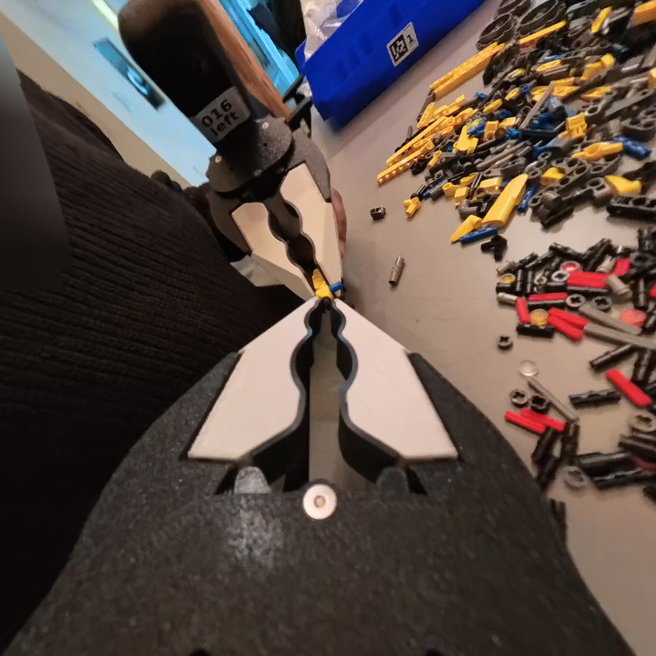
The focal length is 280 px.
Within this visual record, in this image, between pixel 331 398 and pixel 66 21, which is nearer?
pixel 331 398

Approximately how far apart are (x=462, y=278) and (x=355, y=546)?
7.14 inches

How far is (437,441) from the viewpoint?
0.067 m

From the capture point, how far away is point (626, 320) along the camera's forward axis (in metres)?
0.124

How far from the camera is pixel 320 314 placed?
0.427 feet

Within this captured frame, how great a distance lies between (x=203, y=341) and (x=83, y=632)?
0.187 m

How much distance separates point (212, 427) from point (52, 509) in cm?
13.5

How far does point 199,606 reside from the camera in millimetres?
40

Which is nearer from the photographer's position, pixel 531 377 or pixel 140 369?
pixel 531 377

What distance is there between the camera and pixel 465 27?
14.91 inches

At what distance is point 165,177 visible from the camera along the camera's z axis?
1.060 feet

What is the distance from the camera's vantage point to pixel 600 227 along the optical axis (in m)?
0.152

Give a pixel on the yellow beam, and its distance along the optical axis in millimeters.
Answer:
(319, 282), 169 millimeters

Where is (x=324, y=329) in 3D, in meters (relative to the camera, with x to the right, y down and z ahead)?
(-0.003, 0.001, 0.246)

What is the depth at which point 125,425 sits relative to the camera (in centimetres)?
16.2

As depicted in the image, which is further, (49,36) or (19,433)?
(49,36)

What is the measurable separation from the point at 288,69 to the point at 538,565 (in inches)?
247.45

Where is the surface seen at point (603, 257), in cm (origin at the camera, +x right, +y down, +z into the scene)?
(14.0, -3.6, 14.0)
